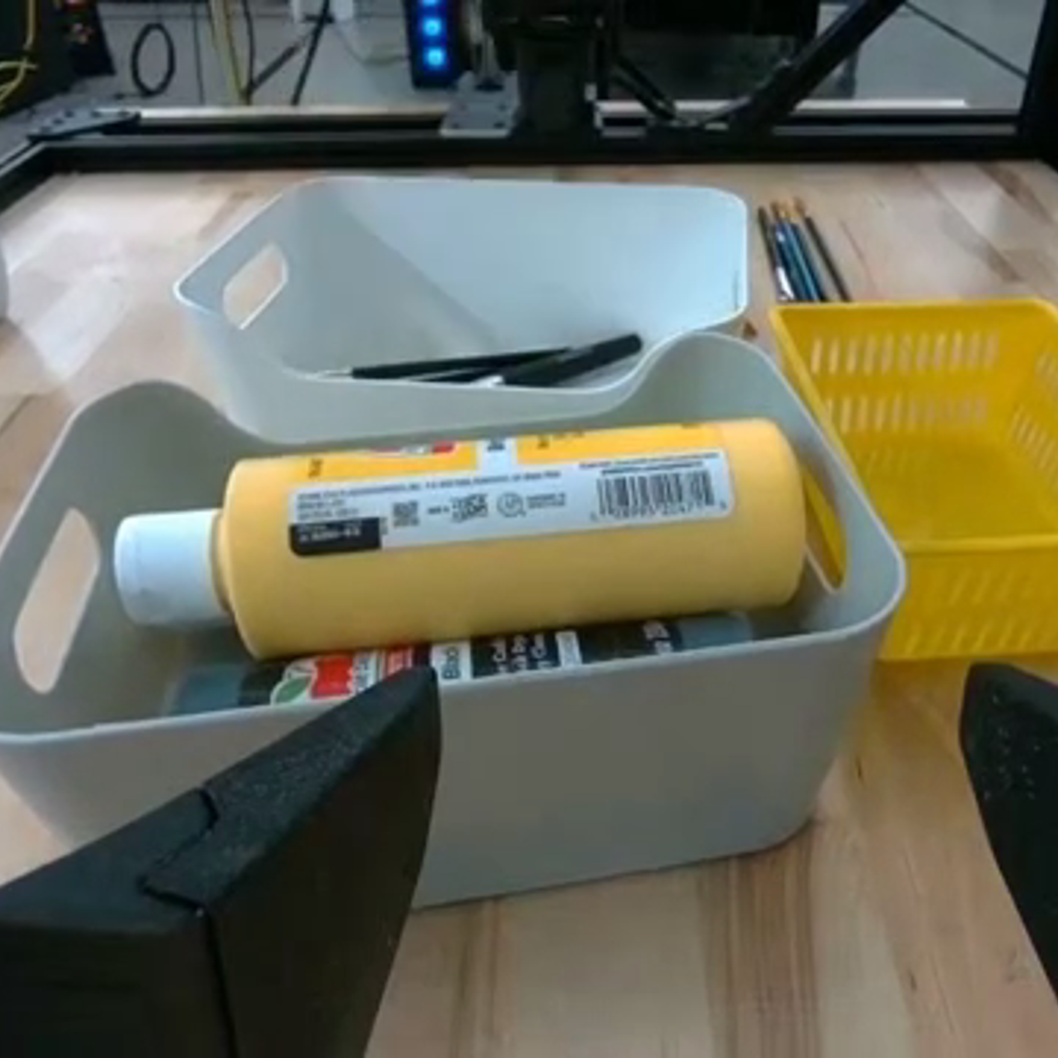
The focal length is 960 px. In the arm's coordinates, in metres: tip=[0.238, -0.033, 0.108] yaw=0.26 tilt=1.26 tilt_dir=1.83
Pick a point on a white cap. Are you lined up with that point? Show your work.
White cap: pixel (163, 542)
Spot straight below the gripper: below the picture
Offset right in the picture ≈ -0.120 m
Offset up in the picture ≈ 0.102 m
Picture right, in the arm's axes = (cos(yaw), sin(yaw)) = (cos(0.26), sin(0.26)) = (0.966, 0.257)
Picture up, in the arm's axes = (-sin(yaw), cos(yaw)) = (-0.257, 0.966)
Move = offset right * picture right + offset up * picture up = -0.120 * (0.966, 0.257) + 0.102 * (-0.257, 0.966) = (-0.142, 0.068) m
Target = tip + move = (0.238, -0.033) + (-0.142, 0.068) = (0.096, 0.035) m
Distance to move = sqrt((-0.142)^2 + 0.068^2) = 0.157 m
Lined up (within 0.02 m)? 0.157 >= 0.02, so no
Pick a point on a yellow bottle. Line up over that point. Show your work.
Yellow bottle: pixel (548, 530)
Spot straight below the gripper: below the picture
Offset right in the picture ≈ -0.028 m
Offset up in the picture ≈ 0.103 m
Picture right, in the arm's axes = (cos(yaw), sin(yaw)) = (cos(0.26), sin(0.26)) = (0.966, 0.257)
Picture up, in the arm's axes = (-sin(yaw), cos(yaw)) = (-0.257, 0.966)
Move = offset right * picture right + offset up * picture up = -0.028 * (0.966, 0.257) + 0.103 * (-0.257, 0.966) = (-0.054, 0.092) m
Target = tip + move = (0.238, -0.033) + (-0.054, 0.092) = (0.184, 0.059) m
Distance to move = sqrt((-0.054)^2 + 0.092^2) = 0.107 m
Already lined up (within 0.02 m)? 0.107 >= 0.02, so no
